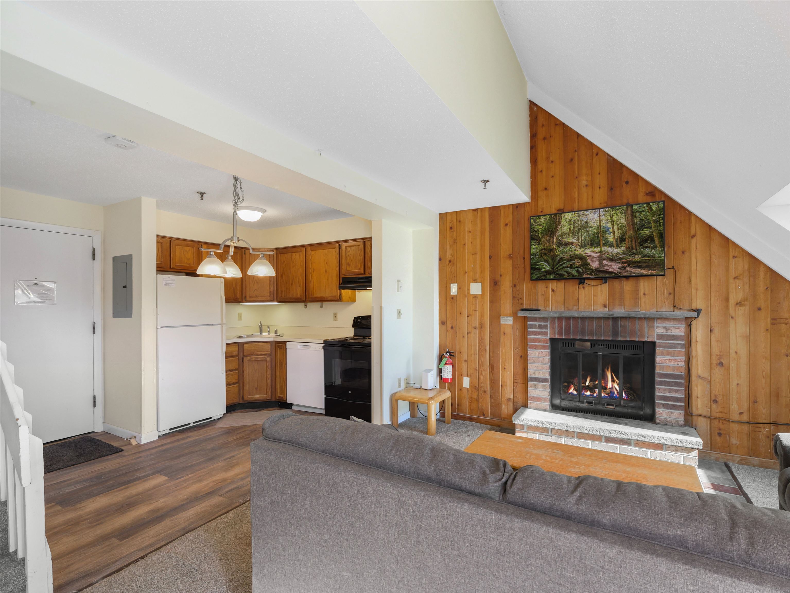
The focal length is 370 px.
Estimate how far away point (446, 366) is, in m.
4.127
